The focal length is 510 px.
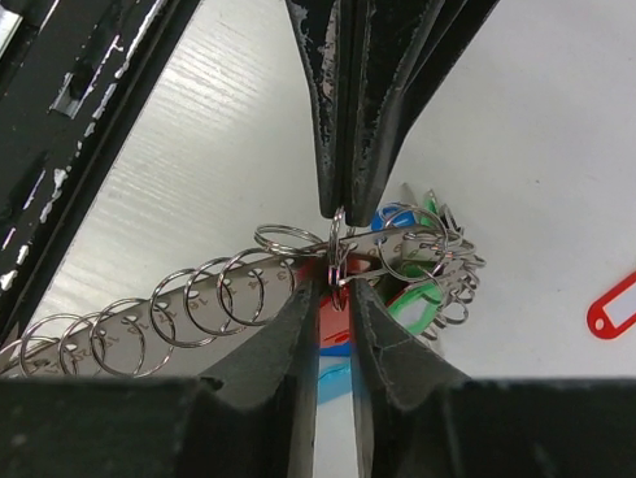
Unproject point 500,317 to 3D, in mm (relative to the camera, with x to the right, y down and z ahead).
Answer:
(93, 40, 255)

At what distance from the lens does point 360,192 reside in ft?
0.410

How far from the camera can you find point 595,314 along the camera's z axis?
10.26 inches

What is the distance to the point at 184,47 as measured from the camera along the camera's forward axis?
0.237 meters

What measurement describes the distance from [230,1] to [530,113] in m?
0.161

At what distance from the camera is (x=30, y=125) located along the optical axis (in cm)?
22.6

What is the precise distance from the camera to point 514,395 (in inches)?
1.30

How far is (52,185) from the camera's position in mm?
227

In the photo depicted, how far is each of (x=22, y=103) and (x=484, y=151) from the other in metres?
0.217

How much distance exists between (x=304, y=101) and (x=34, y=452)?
0.743 feet

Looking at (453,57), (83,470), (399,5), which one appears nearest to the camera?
(83,470)

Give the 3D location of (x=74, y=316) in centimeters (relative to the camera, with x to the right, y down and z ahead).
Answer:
(-10.7, 3.4, 22.9)

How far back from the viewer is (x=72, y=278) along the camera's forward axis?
0.753 ft

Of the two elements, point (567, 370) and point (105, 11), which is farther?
point (567, 370)

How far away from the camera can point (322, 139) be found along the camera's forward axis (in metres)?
0.118

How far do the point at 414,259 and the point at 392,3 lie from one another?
0.086 m

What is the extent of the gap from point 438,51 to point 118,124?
15.9 centimetres

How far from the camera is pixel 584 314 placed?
0.856 feet

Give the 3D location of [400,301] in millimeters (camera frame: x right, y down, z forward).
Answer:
(27, 20, 162)

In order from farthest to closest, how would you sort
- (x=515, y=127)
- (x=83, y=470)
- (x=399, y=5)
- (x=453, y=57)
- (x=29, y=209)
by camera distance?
(x=515, y=127) → (x=29, y=209) → (x=453, y=57) → (x=399, y=5) → (x=83, y=470)

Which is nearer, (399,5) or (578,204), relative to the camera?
(399,5)

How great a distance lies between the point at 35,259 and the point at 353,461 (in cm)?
17.3

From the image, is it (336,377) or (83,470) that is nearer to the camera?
(83,470)
